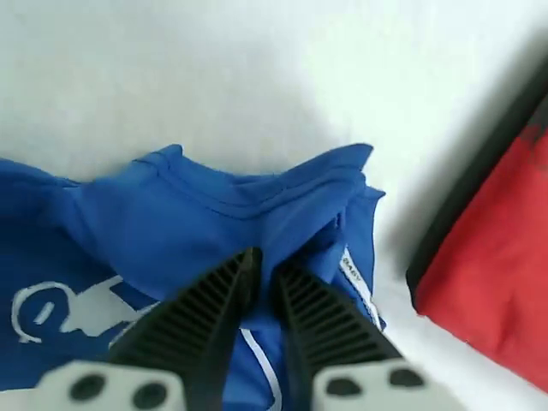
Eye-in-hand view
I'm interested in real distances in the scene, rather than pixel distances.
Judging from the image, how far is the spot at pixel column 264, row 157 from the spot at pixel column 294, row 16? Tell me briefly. About 6.4 cm apart.
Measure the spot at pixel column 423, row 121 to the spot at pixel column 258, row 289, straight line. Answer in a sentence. I get 11.4 cm.
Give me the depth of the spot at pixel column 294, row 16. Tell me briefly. 17.1 cm.
